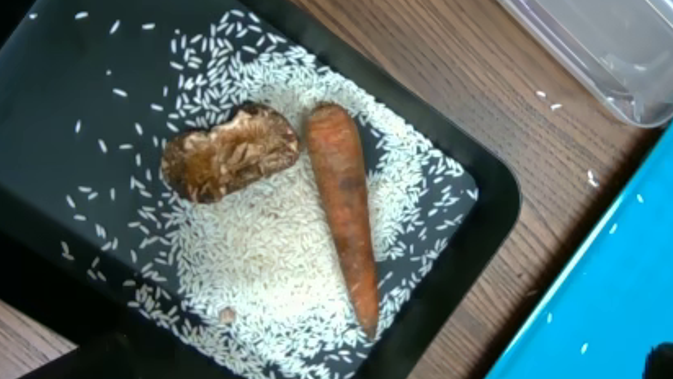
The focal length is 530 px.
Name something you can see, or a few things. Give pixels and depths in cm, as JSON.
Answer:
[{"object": "black tray", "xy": [48, 93], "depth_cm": 28.1}, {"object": "carrot", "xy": [342, 214], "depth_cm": 26.9}]

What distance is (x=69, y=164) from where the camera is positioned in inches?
11.23

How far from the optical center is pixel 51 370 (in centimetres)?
8.1

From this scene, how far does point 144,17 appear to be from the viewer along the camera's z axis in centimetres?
27.9

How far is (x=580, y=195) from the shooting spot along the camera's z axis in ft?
0.990

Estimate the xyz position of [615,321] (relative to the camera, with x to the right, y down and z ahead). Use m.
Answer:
(0.169, 0.080, 0.307)

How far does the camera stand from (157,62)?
11.08 inches

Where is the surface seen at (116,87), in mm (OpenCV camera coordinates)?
(-111, -52, 282)

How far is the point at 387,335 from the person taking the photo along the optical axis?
0.300 metres

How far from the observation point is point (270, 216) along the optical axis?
288mm

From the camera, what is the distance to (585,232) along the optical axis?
30.4 cm

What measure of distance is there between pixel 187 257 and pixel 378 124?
0.124 m

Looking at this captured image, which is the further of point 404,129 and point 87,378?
point 404,129

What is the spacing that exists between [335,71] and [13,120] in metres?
0.164

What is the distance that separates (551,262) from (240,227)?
0.180 meters

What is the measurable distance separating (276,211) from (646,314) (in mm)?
231

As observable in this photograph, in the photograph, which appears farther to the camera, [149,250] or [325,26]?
[149,250]
